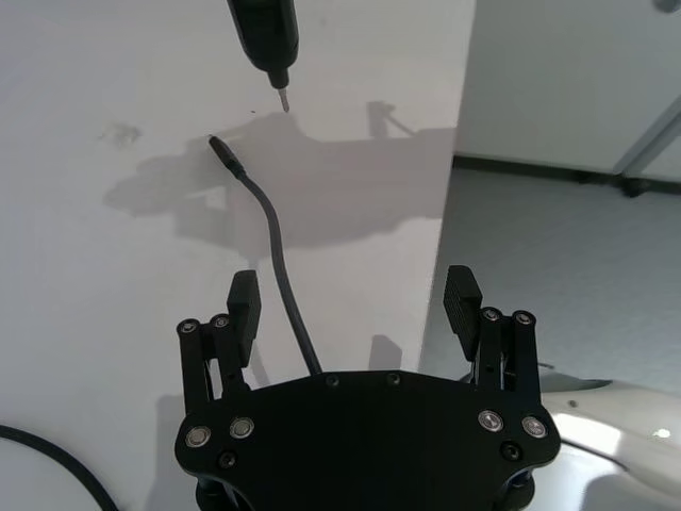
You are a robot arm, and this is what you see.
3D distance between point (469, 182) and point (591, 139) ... 13.0 in.
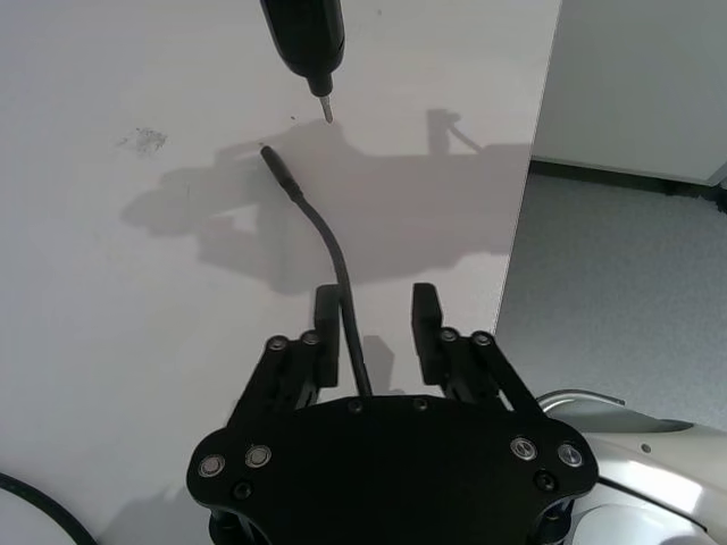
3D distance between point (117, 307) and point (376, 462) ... 6.3 in.
